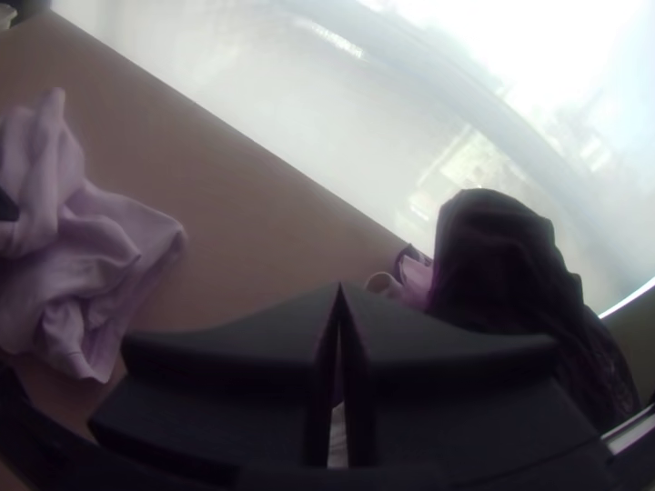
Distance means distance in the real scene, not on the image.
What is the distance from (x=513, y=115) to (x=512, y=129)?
0.077ft

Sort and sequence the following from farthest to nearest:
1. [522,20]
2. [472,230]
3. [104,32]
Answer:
[104,32]
[522,20]
[472,230]

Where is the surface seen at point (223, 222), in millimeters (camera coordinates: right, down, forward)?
(-113, -23, 326)

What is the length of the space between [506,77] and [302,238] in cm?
35.4

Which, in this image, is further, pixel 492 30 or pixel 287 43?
pixel 287 43

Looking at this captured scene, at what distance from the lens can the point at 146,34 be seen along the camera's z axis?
0.463 meters

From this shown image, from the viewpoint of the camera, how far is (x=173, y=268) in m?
0.276

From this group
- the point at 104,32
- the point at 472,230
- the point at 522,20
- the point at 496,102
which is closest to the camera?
the point at 472,230

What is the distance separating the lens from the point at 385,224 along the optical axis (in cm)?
47.1

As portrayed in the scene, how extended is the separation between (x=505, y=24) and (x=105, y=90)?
1.890ft

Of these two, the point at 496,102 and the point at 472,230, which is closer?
the point at 472,230

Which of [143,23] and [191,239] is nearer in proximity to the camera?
[191,239]

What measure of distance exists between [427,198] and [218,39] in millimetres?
471

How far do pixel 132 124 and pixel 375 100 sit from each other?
1.171 feet

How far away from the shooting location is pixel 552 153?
1.225ft

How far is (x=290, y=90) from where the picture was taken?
471mm

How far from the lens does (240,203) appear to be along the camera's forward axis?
347 mm

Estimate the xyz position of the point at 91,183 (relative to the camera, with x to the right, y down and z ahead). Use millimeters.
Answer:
(-265, -60, 270)

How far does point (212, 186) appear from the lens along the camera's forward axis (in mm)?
342

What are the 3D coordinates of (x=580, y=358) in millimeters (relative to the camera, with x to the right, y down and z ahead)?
(170, 85, 151)

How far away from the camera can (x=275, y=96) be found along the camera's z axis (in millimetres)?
484

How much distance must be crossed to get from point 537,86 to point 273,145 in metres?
0.419

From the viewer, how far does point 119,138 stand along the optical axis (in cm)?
31.2
